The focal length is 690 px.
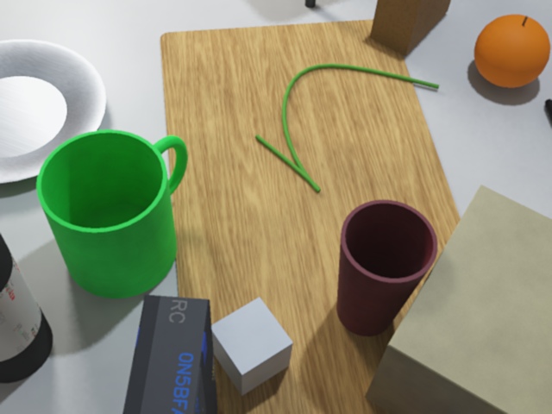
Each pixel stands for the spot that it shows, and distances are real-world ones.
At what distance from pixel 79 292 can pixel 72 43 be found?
0.292m

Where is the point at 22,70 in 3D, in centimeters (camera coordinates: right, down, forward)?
(-25.0, -13.5, 67.8)

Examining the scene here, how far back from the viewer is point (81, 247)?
485mm

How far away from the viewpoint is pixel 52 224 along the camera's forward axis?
48.3 cm

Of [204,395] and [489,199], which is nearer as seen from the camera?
[204,395]

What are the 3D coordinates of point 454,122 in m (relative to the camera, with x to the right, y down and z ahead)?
(0.175, -0.083, 0.674)

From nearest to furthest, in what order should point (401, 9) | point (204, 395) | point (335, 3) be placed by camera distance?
1. point (204, 395)
2. point (401, 9)
3. point (335, 3)

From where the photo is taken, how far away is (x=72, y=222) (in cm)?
56.6

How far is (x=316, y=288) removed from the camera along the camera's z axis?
1.838ft

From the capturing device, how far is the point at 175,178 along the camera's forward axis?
0.575 m

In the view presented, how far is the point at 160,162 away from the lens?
0.502 meters

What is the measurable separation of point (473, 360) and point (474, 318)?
29 mm

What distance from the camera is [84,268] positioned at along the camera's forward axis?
51.3cm

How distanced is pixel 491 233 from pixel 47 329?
0.330 m

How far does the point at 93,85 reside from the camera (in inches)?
25.94

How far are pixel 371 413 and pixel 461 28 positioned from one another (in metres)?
0.448

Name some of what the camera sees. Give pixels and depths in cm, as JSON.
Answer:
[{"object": "cup", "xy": [385, 254], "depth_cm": 52.2}, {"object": "cube", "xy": [251, 346], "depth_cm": 48.3}, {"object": "mug", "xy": [111, 197], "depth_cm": 58.2}]

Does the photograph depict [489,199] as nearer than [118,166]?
Yes
